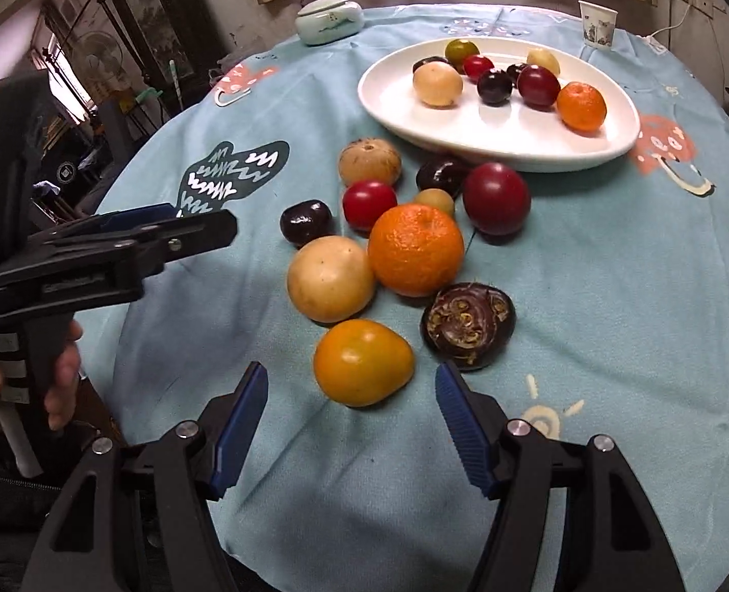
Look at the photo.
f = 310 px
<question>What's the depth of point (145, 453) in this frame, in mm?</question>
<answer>~63 mm</answer>
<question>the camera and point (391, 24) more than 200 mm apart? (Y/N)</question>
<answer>Y</answer>
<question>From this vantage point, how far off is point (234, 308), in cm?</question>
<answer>~18.9 cm</answer>
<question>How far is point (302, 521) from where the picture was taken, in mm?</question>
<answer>~115 mm</answer>
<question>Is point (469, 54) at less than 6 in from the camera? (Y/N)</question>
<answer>N</answer>
